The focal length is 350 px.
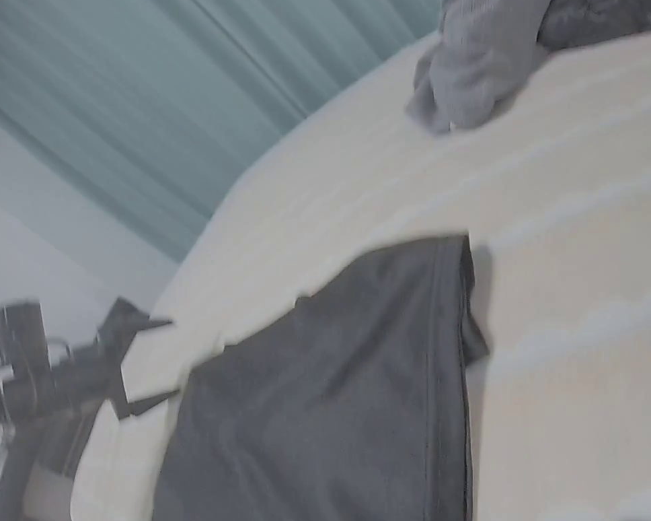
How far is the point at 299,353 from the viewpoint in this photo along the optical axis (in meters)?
0.23

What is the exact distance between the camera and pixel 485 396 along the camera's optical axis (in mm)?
126

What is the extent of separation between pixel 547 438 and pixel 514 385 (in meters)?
0.03

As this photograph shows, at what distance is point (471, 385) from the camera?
0.14 m

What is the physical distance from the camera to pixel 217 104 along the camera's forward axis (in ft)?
5.67

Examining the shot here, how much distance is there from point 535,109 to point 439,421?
267 millimetres

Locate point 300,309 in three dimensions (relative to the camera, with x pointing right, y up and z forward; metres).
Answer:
(-0.019, -0.035, 0.258)

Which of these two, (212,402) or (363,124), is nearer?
(212,402)

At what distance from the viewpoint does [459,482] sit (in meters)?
0.10

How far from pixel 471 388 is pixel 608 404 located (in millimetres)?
60

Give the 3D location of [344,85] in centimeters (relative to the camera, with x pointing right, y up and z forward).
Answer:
(5.1, 75.2, 151.1)

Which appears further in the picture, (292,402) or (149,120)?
(149,120)

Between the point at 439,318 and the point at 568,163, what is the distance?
13.4 cm

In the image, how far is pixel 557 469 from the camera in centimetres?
8.5

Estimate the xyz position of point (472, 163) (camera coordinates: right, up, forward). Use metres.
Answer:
(0.110, 0.080, 0.263)

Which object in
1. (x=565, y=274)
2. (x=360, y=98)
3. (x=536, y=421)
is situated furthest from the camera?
(x=360, y=98)

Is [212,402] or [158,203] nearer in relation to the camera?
[212,402]

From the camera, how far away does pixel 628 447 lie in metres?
0.07

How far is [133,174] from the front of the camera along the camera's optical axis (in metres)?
2.16

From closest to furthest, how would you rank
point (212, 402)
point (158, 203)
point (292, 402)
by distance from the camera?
1. point (292, 402)
2. point (212, 402)
3. point (158, 203)

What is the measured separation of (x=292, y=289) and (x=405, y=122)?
26.8 centimetres

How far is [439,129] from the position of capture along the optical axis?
13.32 inches

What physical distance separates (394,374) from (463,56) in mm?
286
